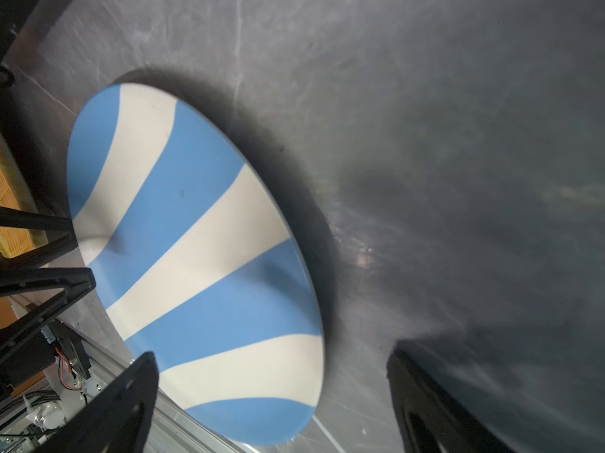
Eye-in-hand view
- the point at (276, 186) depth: 102 mm
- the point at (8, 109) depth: 199 mm
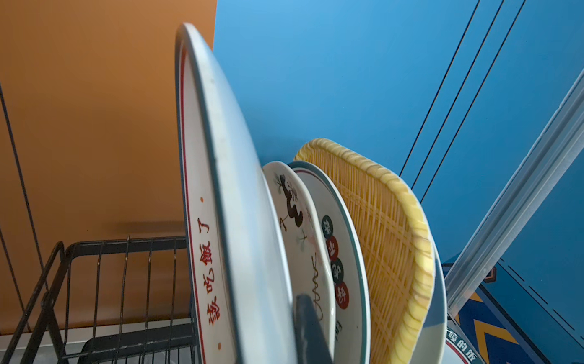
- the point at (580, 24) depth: 407 mm
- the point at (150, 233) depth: 416 mm
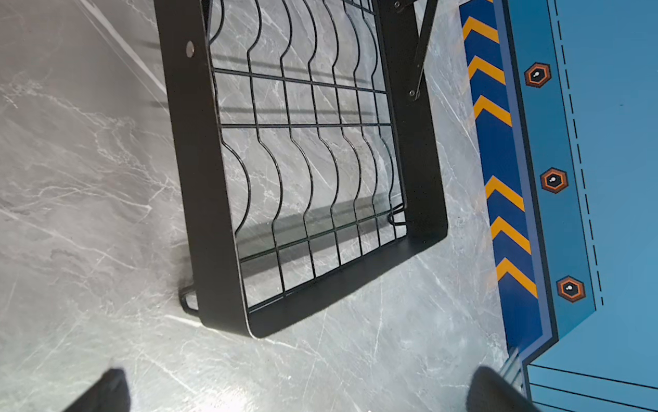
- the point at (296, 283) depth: 311 mm
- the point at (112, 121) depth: 204 mm
